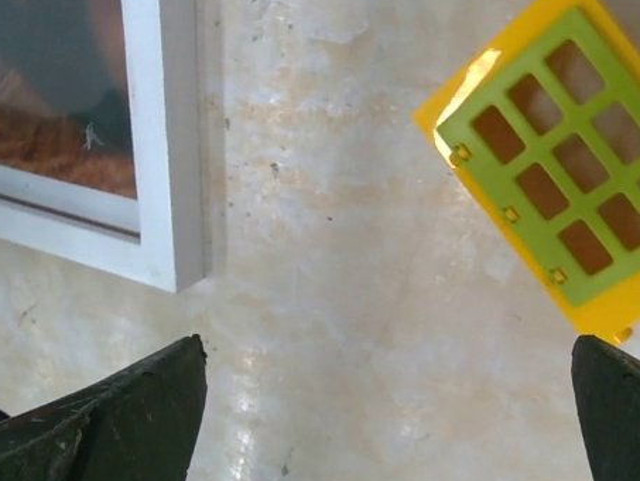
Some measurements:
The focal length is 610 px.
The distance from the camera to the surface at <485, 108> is 18.4 centimeters.
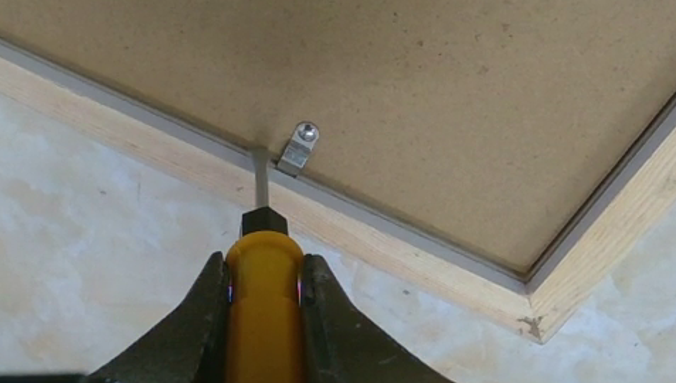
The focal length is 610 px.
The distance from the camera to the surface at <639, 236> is 19.2 centimeters.
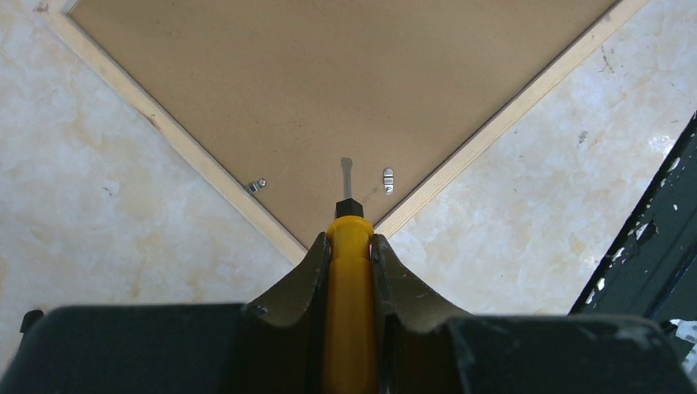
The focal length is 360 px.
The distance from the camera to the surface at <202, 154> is 32.2 centimeters.
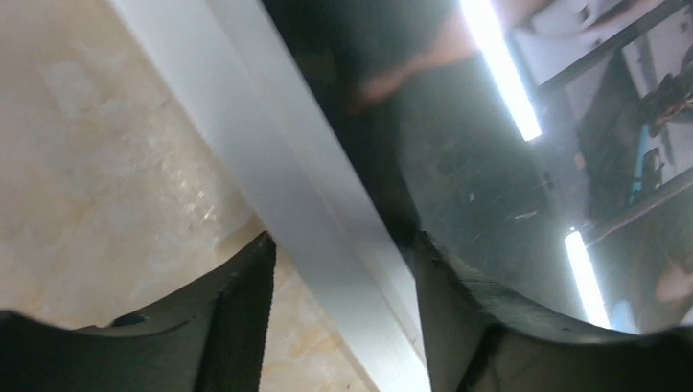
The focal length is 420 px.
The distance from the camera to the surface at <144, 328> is 6.8 centimeters.
